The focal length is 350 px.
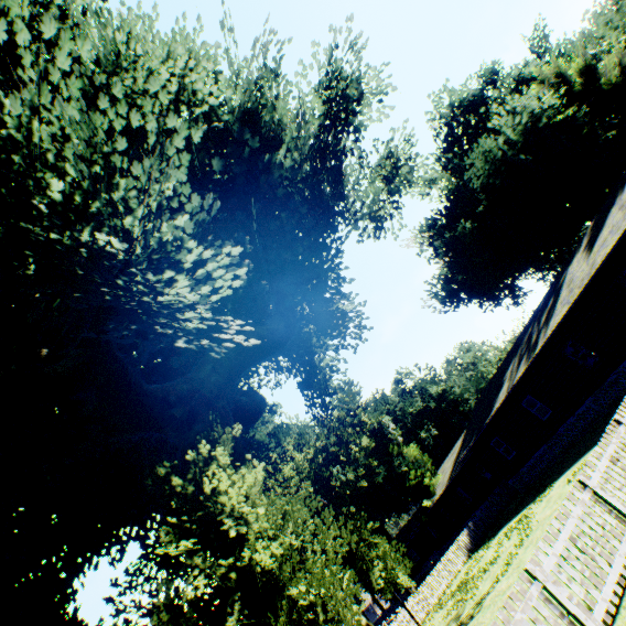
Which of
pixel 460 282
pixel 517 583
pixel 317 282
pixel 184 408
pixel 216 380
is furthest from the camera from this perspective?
pixel 460 282

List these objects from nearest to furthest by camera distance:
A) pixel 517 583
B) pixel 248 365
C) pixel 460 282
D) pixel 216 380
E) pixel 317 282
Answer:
pixel 517 583
pixel 216 380
pixel 248 365
pixel 317 282
pixel 460 282

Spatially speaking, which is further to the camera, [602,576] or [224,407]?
[224,407]

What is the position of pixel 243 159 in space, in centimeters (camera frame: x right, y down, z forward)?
(-409, -900, 2070)

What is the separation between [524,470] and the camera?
25.2 m

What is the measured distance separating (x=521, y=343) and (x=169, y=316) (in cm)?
2426

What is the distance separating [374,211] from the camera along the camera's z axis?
81.1 feet

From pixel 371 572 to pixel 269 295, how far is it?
16186mm

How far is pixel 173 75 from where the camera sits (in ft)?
67.8

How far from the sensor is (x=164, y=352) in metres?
20.9

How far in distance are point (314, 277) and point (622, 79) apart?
2171 centimetres

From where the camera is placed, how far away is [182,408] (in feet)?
48.6

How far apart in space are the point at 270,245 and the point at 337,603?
65.2 ft

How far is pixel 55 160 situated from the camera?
29.2 ft

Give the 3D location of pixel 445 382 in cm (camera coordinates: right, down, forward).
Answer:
(2130, 1118, 5612)

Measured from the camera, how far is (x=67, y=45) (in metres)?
8.41

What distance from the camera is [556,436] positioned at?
22494 mm

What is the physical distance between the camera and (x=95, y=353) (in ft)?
36.9

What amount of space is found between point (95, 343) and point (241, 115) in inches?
620

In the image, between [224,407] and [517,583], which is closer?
[517,583]

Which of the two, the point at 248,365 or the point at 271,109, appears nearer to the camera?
the point at 248,365

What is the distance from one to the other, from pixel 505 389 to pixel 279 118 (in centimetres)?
2339

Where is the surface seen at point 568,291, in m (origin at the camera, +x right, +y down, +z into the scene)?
(14.30, -1.22, 19.46)
